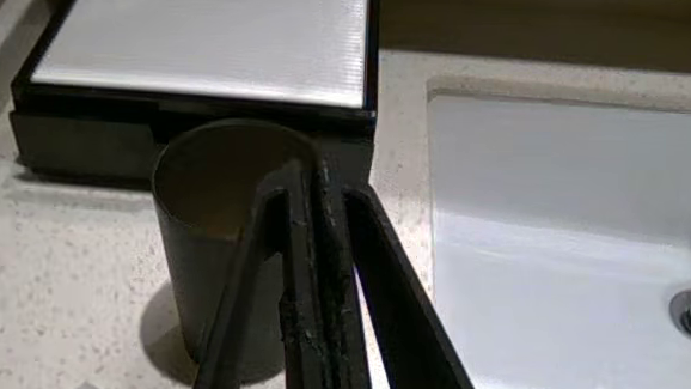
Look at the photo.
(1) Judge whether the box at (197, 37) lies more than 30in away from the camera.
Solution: No
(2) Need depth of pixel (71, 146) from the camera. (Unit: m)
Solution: 0.445m
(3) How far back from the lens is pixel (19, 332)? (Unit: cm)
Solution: 38.5cm
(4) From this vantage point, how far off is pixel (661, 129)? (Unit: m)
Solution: 0.581m
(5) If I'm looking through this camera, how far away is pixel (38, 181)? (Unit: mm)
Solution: 470mm
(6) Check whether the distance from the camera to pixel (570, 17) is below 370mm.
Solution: No
